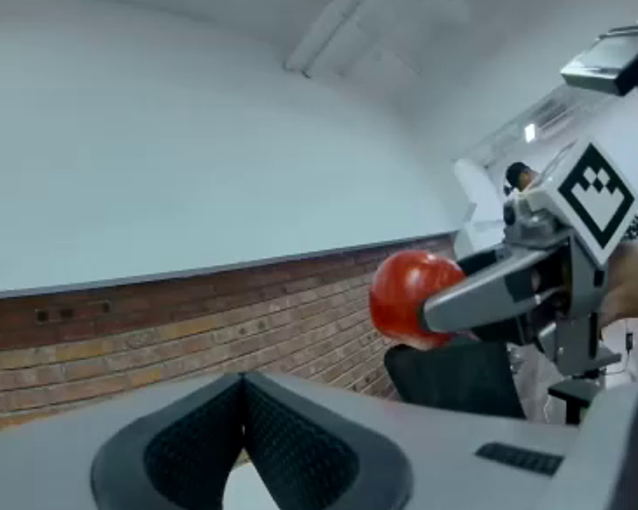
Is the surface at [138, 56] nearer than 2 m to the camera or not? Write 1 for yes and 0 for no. 1
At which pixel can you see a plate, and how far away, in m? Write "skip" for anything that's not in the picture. skip
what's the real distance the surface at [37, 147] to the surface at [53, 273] about 0.424 m
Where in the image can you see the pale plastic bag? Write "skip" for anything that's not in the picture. skip
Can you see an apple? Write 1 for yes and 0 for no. 1
